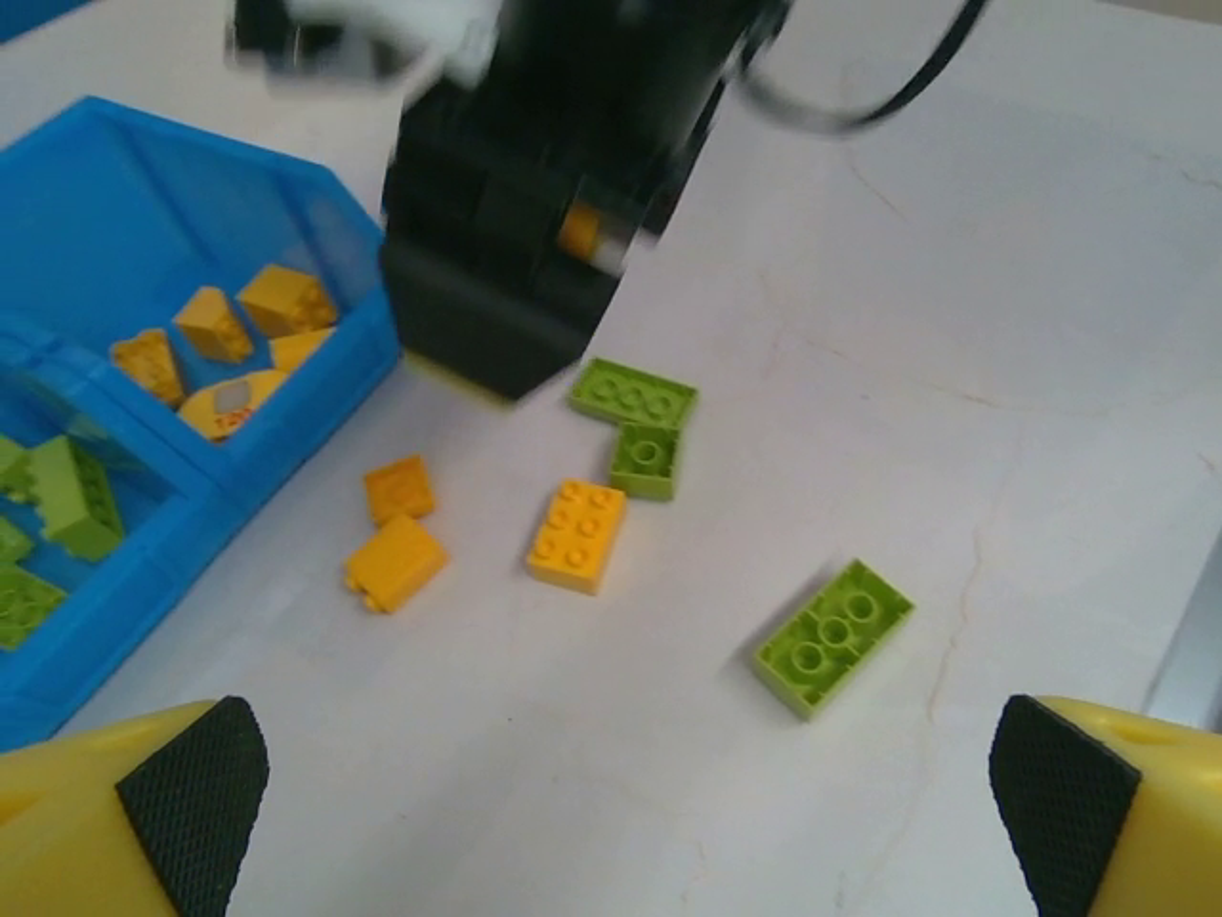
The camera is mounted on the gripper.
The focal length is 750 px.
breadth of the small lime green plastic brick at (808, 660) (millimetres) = 30
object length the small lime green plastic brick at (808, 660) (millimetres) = 65
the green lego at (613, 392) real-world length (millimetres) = 65
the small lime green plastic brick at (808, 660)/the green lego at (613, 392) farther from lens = green lego
